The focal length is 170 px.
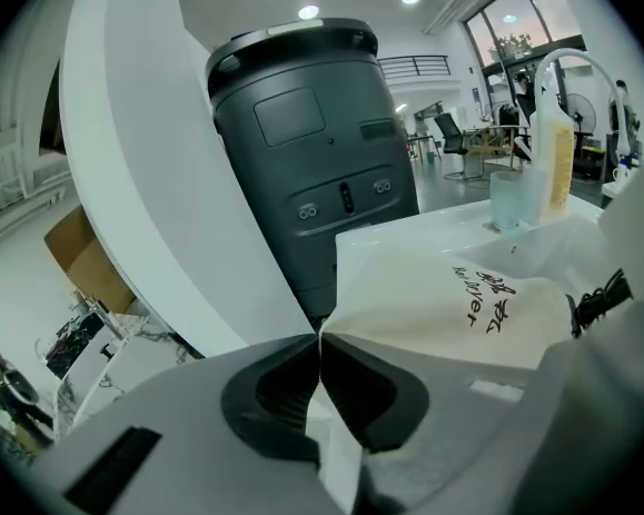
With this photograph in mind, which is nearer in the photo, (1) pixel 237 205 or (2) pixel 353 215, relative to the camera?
(1) pixel 237 205

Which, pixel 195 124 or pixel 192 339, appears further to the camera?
pixel 192 339

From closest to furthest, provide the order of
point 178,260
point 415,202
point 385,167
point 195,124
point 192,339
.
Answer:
point 178,260 < point 195,124 < point 192,339 < point 385,167 < point 415,202

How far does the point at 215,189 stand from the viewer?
0.279 metres

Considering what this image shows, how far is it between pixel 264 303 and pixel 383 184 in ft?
1.492

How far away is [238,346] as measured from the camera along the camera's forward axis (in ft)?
0.967

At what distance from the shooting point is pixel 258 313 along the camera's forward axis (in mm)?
344

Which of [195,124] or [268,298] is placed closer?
[195,124]

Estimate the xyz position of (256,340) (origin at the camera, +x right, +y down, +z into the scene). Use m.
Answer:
(-0.132, 0.171, 0.311)

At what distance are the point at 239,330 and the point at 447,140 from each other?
3.177 m

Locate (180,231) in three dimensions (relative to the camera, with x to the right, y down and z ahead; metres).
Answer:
(-0.205, -0.035, 0.200)

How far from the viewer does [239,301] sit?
0.297 metres

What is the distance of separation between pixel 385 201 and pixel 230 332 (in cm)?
51.0

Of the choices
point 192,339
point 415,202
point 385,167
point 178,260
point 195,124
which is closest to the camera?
point 178,260

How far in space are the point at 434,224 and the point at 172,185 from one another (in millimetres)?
462

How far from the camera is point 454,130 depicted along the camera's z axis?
1.615 meters

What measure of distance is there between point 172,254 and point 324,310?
1.826 feet

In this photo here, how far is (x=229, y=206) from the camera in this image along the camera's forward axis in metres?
0.318

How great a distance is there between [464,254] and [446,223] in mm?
85

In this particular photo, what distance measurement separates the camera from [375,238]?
1.048 ft

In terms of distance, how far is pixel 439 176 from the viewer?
2.371 meters

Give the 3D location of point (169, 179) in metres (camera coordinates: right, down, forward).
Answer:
(-0.227, -0.113, 0.183)

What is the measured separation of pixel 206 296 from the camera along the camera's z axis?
0.227 metres
